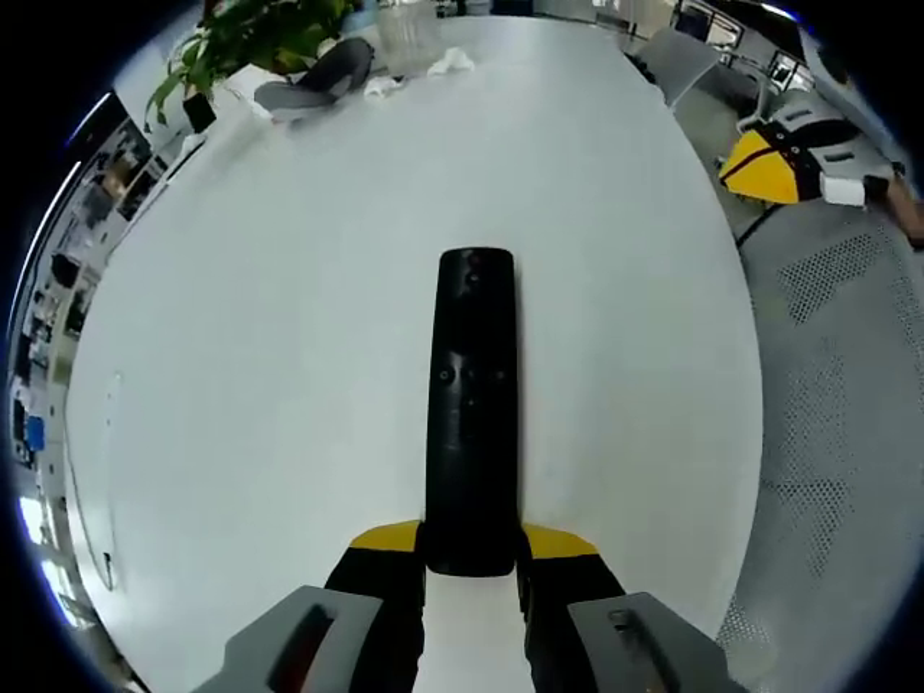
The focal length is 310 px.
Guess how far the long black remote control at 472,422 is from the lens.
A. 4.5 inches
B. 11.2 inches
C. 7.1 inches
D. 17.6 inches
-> A
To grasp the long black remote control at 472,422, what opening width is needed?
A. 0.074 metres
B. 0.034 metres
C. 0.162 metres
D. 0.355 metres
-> B
